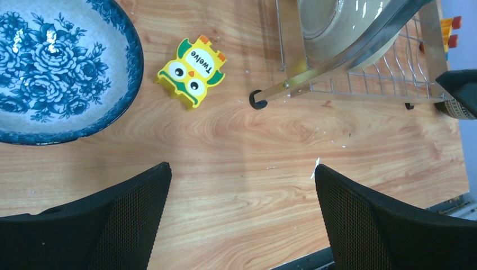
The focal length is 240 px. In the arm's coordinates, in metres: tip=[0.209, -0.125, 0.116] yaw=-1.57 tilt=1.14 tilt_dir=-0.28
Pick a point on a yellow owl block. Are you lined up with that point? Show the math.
Yellow owl block: pixel (189, 75)
Where the gripper would land, going straight down: (186, 172)
Error right in the picture ≈ -0.009 m
Error up in the picture ≈ 0.092 m
Picture right, in the arm's axes = (cos(yaw), sin(yaw)) = (cos(-1.57), sin(-1.57)) = (0.001, -1.000)
Picture up, in the arm's axes = (-sin(yaw), cos(yaw)) = (1.000, 0.001)
Move = error right × picture right + error up × picture up = -0.009 × (0.001, -1.000) + 0.092 × (1.000, 0.001) = (0.092, 0.009) m
Goal = tip + move = (0.209, -0.125) + (0.092, 0.009) = (0.301, -0.116) m
Length of the move = √(0.092² + 0.009²) = 0.092 m
Lined up (within 0.02 m)? 0.092 ≥ 0.02, so no
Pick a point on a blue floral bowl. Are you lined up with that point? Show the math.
Blue floral bowl: pixel (72, 59)
Where the gripper would land, going straight down: (186, 172)
Error right in the picture ≈ -0.105 m
Error up in the picture ≈ 0.084 m
Picture right, in the arm's axes = (cos(yaw), sin(yaw)) = (cos(-1.57), sin(-1.57)) = (0.001, -1.000)
Picture up, in the arm's axes = (-sin(yaw), cos(yaw)) = (1.000, 0.001)
Move = error right × picture right + error up × picture up = -0.105 × (0.001, -1.000) + 0.084 × (1.000, 0.001) = (0.084, 0.105) m
Goal = tip + move = (0.209, -0.125) + (0.084, 0.105) = (0.293, -0.020) m
Length of the move = √(0.084² + 0.105²) = 0.134 m
Lined up (within 0.02 m)? 0.134 ≥ 0.02, so no
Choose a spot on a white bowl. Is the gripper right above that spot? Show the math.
White bowl: pixel (337, 19)
Where the gripper would land, going straight down: (186, 172)
Error right in the picture ≈ 0.095 m
Error up in the picture ≈ 0.138 m
Picture right, in the arm's axes = (cos(yaw), sin(yaw)) = (cos(-1.57), sin(-1.57)) = (0.001, -1.000)
Picture up, in the arm's axes = (-sin(yaw), cos(yaw)) = (1.000, 0.001)
Move = error right × picture right + error up × picture up = 0.095 × (0.001, -1.000) + 0.138 × (1.000, 0.001) = (0.138, -0.095) m
Goal = tip + move = (0.209, -0.125) + (0.138, -0.095) = (0.347, -0.220) m
Length of the move = √(0.138² + (-0.095)²) = 0.168 m
Lined up (within 0.02 m)? 0.168 ≥ 0.02, so no
